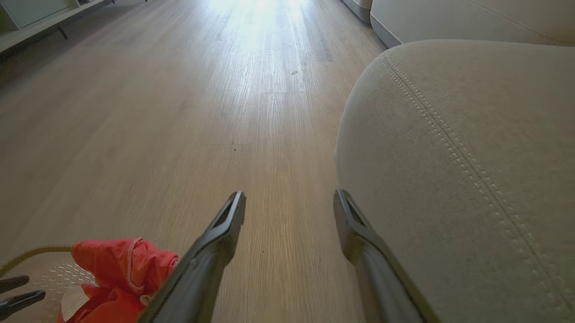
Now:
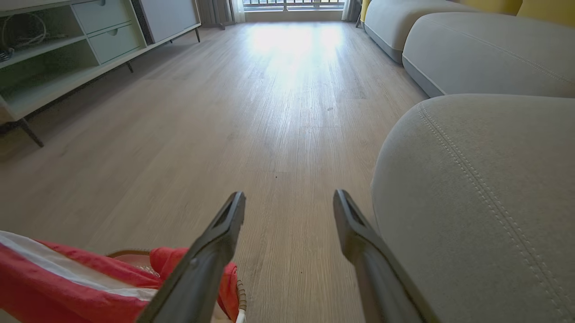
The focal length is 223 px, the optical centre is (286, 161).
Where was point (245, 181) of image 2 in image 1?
[199, 156]
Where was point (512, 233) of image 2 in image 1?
[490, 199]
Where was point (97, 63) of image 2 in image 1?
[15, 27]
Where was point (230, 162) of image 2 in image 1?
[182, 136]
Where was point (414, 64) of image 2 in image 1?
[382, 22]
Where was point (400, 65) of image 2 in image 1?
[369, 26]
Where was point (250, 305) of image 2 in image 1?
hidden
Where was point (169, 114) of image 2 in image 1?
[109, 85]
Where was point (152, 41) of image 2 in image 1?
[87, 1]
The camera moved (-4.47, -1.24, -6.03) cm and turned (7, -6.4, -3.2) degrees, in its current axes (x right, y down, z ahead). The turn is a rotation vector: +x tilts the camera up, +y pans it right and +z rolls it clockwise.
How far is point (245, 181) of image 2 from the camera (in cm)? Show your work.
In image 1: (199, 156)
Lens distortion: small
Without the rotation = (199, 156) rotated by (-7, 6.4, 3.2) degrees = (226, 179)
Parallax in x = 226 - 245 = -19 px
Pixels from centre = 226 - 286 = -60 px
Depth = (focal length * move right - pixels from centre * move ahead) / parallax = (223 * (-4.47) - (-60) * (-6.03)) / (-19) = (-996.81 - 361.8) / (-19) = -1358.61 / (-19) = 71.5 cm
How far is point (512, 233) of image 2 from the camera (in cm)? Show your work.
In image 1: (490, 199)
Lens distortion: too large to triangulate
Estimated depth: about 19.1 cm
